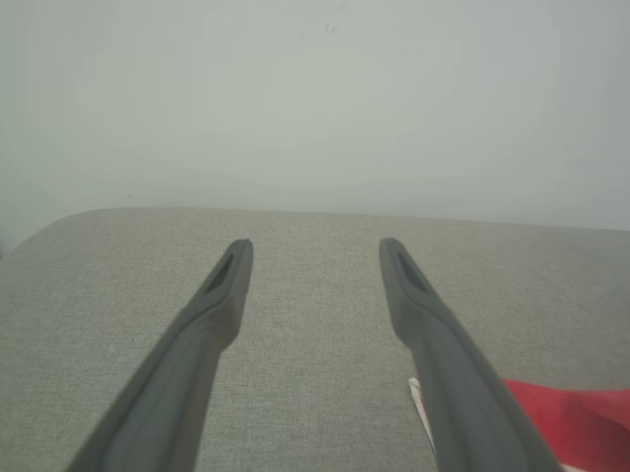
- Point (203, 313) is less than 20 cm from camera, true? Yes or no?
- yes
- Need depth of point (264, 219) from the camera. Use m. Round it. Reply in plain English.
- The z-distance from the camera to point (264, 219) is 0.47 m.
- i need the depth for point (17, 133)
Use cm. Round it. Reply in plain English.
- In this image, the depth of point (17, 133) is roughly 59 cm.
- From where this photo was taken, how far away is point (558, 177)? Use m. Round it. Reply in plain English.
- Point (558, 177) appears at a camera distance of 0.65 m.
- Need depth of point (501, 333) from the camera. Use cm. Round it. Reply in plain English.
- The depth of point (501, 333) is 30 cm.
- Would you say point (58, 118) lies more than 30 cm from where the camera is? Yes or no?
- yes
